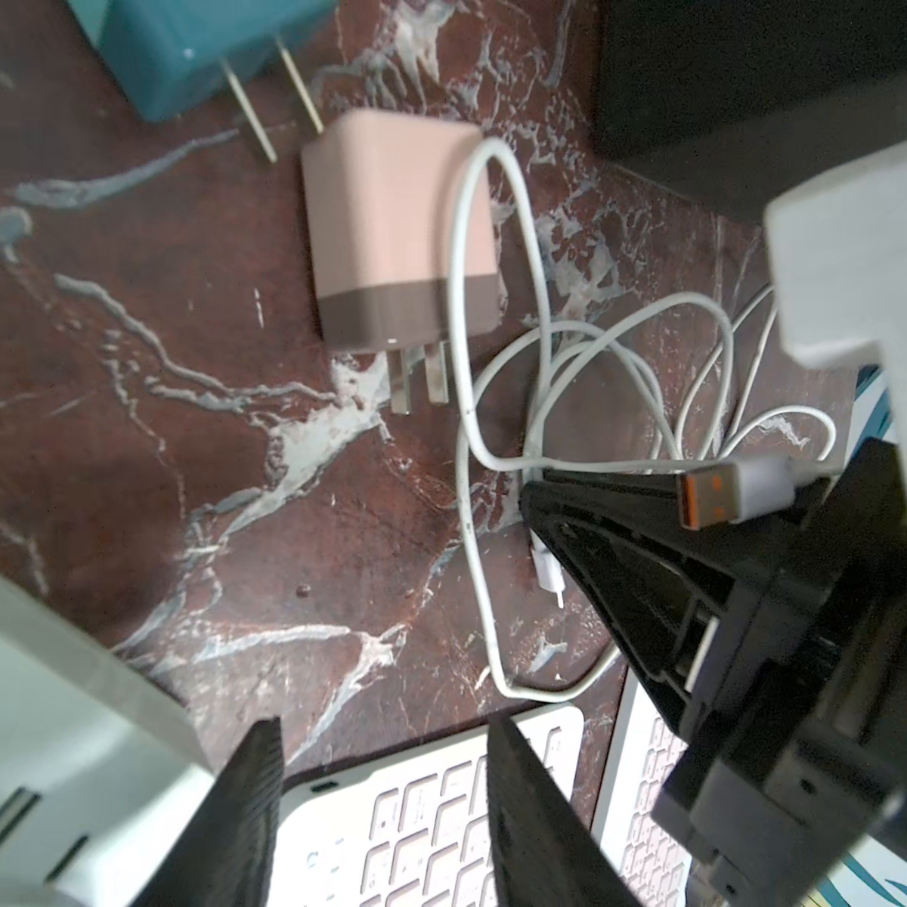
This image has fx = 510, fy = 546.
[request] Is the orange-tongued USB plug @ (733, 490) the wrong answer to 'which is more to the left in this image, the orange-tongued USB plug @ (733, 490) or the teal charger @ (207, 47)?'
Answer in JSON.
[reply] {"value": "yes"}
[request] Which side of the orange-tongued USB plug @ (733, 490), right or left in the camera view, faces away from the pink charger @ (394, 227)? Answer in JSON.
[reply] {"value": "right"}
[request] Is the teal charger @ (207, 47)'s pixel column index in the image lower than the pink charger @ (394, 227)'s? Answer in JSON.
[reply] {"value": "yes"}
[request] Rebuilding this photo as paper cutout layers, should the orange-tongued USB plug @ (733, 490) be placed in front of the teal charger @ (207, 47)? Answer in JSON.
[reply] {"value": "no"}
